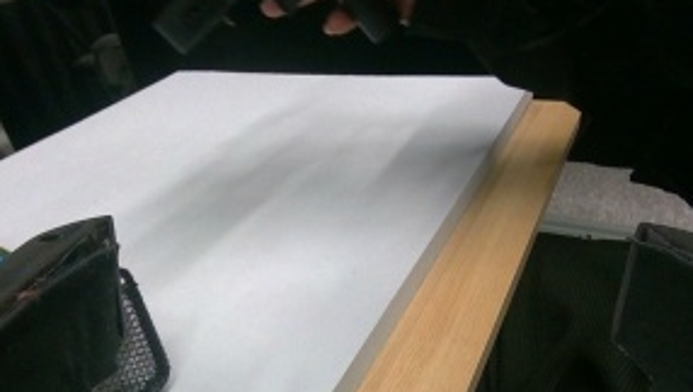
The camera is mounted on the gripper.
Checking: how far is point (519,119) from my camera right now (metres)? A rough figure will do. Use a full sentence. From the viewpoint of this photo, point (519,119) is 0.51 metres away.
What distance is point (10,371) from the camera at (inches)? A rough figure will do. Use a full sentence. Seen from the camera, point (10,371) lies at a depth of 2 inches.
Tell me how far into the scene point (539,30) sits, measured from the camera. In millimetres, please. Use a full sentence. From where the picture was taken, point (539,30) is about 323 millimetres away.
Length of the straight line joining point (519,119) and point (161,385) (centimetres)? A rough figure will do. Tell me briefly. Straight-line distance, point (519,119) to point (161,385): 40 centimetres.
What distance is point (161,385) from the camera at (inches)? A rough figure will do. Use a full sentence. The distance from the camera to point (161,385) is 10 inches.
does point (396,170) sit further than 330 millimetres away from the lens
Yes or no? Yes.
